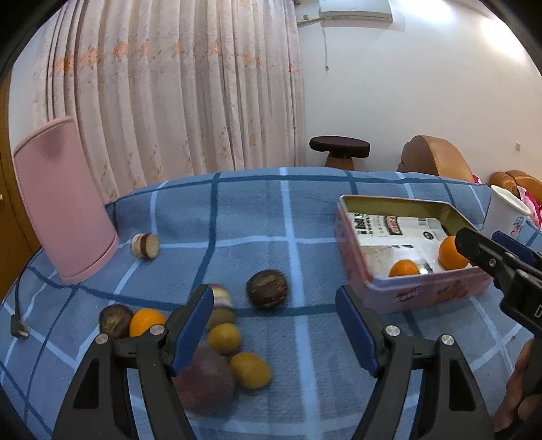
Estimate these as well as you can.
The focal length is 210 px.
depth from camera for the point at x=211, y=307
Use millimeters. Just the number. Answer: 109
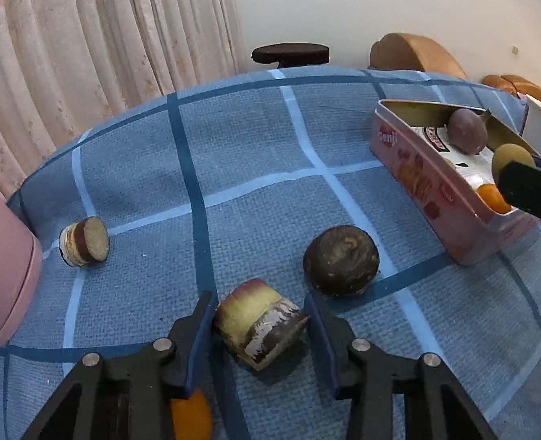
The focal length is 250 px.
depth from camera for the point at x=161, y=273
Use millimeters. Just the number. Answer: 143
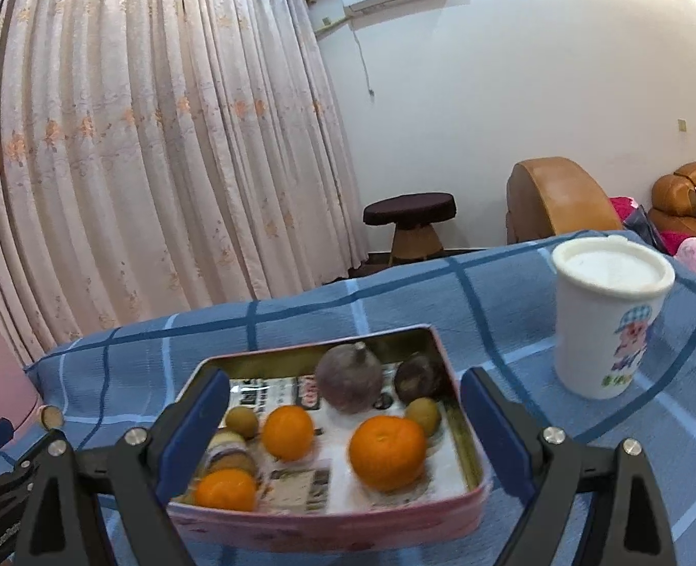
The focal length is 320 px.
depth from camera for the point at x=368, y=141
Use millimeters. Just the number. Answer: 2340
